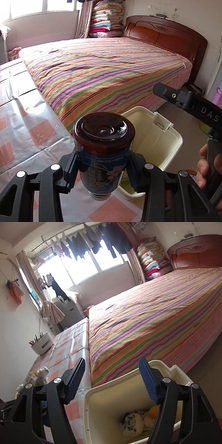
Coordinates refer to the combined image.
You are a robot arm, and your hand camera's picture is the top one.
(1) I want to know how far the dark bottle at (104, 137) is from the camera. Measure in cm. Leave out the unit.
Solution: 7.7
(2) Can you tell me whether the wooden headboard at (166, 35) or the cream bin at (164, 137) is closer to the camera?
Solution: cream bin
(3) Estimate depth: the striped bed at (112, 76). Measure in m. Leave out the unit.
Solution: 0.473
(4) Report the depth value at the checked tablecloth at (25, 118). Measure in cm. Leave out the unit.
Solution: 25.3
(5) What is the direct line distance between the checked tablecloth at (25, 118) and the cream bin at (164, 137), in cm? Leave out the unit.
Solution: 38.6
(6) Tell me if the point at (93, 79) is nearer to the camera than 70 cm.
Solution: Yes.
